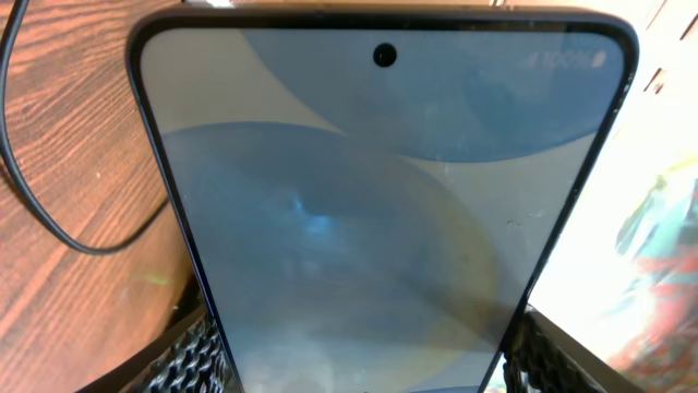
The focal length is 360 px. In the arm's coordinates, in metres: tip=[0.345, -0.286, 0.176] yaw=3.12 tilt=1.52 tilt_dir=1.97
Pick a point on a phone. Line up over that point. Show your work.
Phone: pixel (378, 135)
Going straight down, the gripper lands at: (346, 322)
Gap right in the image ~ 0.046 m
Gap up in the image ~ 0.030 m
Image right, in the arm's axes = (cos(yaw), sin(yaw)) = (cos(3.12), sin(3.12)) = (-1.000, 0.022)
Image up, in the arm's axes = (-sin(yaw), cos(yaw)) = (-0.022, -1.000)
Move = gap right * image right + gap up * image up = 0.046 * (-1.000, 0.022) + 0.030 * (-0.022, -1.000) = (-0.047, -0.029) m
Goal = tip + move = (0.345, -0.286) + (-0.047, -0.029) = (0.298, -0.315) m
Distance to move = sqrt((-0.047)**2 + (-0.029)**2) = 0.055 m
Already lined up (within 0.02 m)? 0.055 >= 0.02, so no
